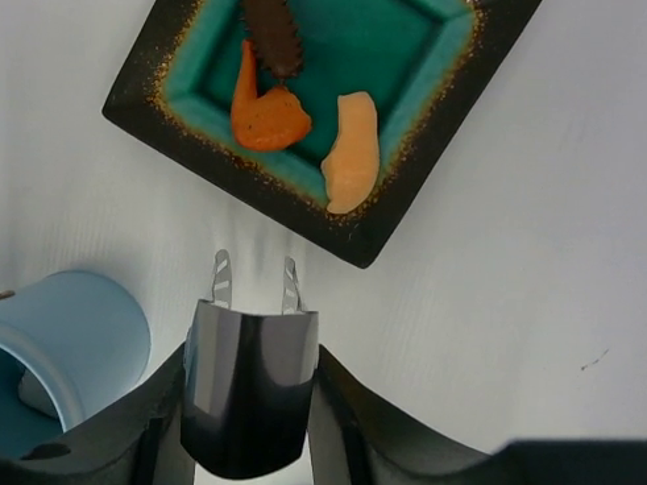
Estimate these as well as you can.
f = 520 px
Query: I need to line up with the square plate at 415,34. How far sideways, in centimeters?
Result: 10 centimetres to the right
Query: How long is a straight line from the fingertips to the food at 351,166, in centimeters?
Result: roughly 22 centimetres
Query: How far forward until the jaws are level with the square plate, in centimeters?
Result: roughly 25 centimetres
